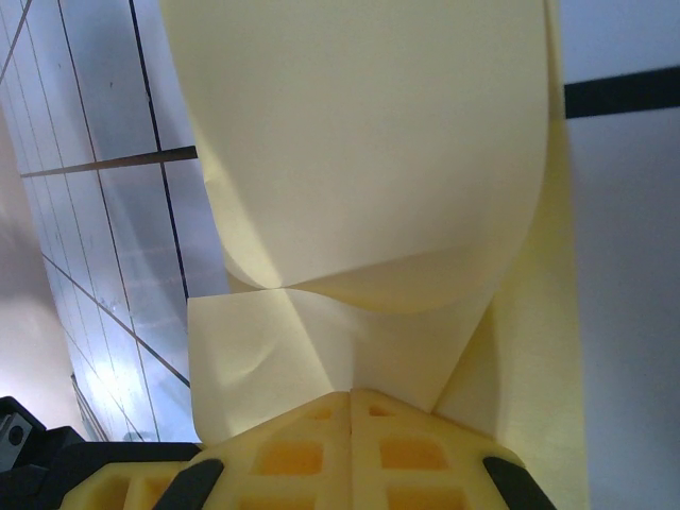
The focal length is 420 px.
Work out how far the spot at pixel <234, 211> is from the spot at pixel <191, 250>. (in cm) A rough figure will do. 4 cm
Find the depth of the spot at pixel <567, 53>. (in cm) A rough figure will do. 5 cm
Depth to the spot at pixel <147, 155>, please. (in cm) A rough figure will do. 16 cm
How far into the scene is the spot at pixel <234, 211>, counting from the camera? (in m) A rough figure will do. 0.11 m
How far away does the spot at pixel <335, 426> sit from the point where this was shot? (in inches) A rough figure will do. 3 in
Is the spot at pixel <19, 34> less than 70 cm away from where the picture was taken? yes
